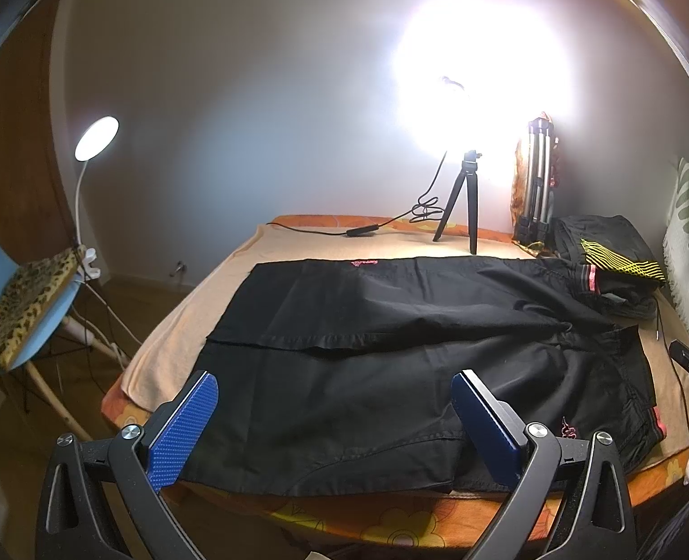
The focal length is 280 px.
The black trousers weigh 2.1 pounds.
Which one's nearer, the point at column 355, row 430 or the point at column 406, row 126? point at column 355, row 430
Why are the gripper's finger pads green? The gripper's finger pads are blue, not green.
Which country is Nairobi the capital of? Kenya
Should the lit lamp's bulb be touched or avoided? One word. Avoided
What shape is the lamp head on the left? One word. Round
Depth of the point at column 231, row 426 from the viewer in mm? Just the number. 222
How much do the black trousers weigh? 2.1 pounds
Does the gap between the lens and the beige towel at pixel column 183, row 326 exceed 200 millimetres? Yes
